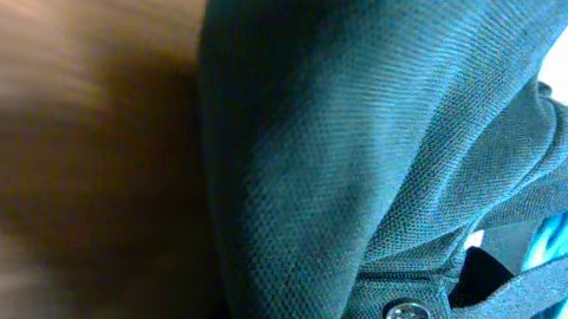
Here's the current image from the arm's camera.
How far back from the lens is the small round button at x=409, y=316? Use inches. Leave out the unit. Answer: 4
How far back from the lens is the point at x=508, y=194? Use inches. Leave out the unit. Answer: 4
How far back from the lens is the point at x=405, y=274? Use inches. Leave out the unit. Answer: 4
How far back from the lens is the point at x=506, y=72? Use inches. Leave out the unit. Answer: 3
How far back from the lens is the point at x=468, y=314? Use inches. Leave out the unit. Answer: 5
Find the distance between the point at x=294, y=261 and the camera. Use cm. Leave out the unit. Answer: 6
